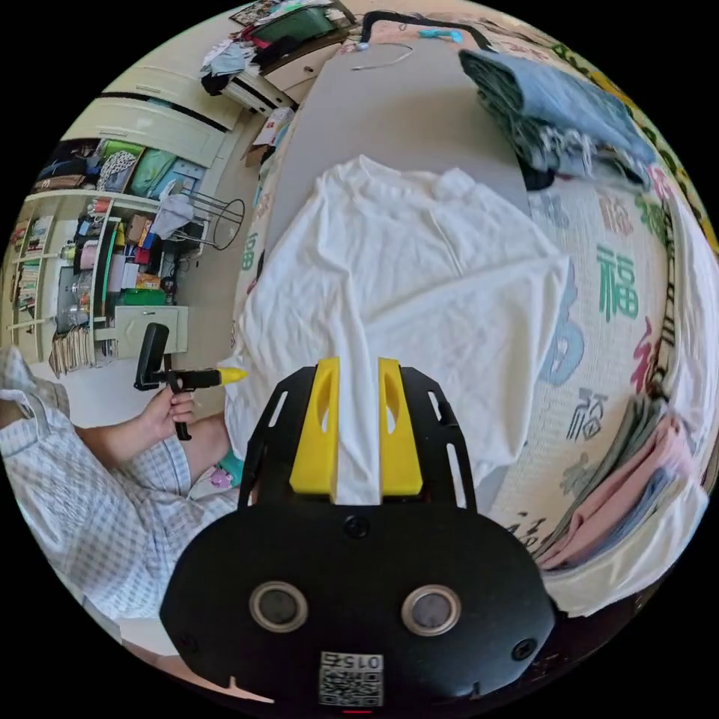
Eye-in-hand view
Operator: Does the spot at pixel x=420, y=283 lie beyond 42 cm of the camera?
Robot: No.
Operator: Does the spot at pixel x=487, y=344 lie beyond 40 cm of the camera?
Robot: No.
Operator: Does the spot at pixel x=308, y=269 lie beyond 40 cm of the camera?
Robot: No.
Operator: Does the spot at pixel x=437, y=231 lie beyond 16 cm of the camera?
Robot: Yes.
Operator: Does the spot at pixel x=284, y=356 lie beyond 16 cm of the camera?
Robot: Yes.
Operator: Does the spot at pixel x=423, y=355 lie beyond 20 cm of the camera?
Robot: Yes.
